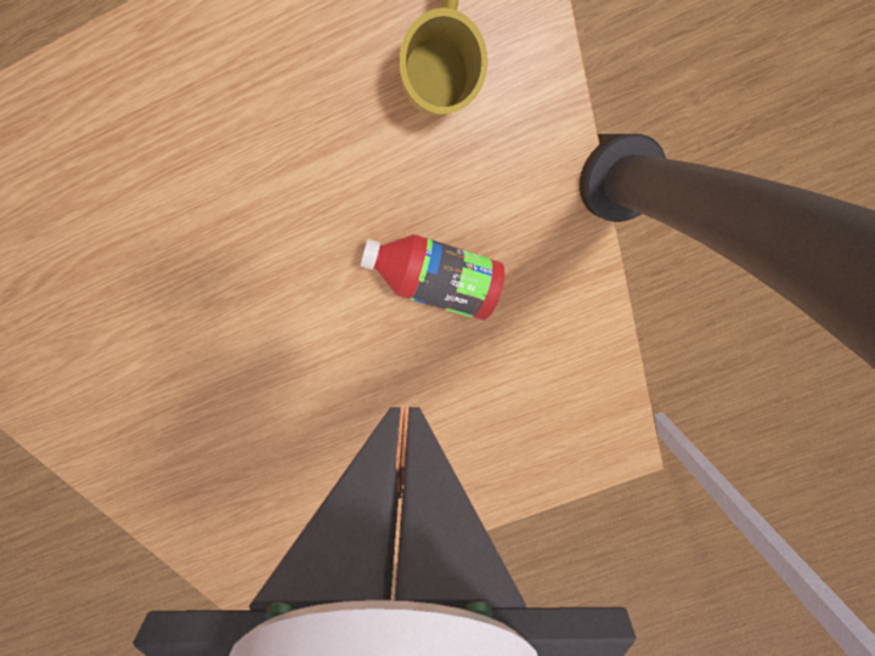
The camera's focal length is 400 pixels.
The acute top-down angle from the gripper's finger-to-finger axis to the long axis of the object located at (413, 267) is 19 degrees.
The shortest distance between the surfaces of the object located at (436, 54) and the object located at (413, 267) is 11.3 cm.
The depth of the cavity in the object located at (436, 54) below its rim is 7.0 cm.
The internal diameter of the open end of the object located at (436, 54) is 6.1 cm.
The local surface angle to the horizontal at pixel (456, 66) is 0 degrees.
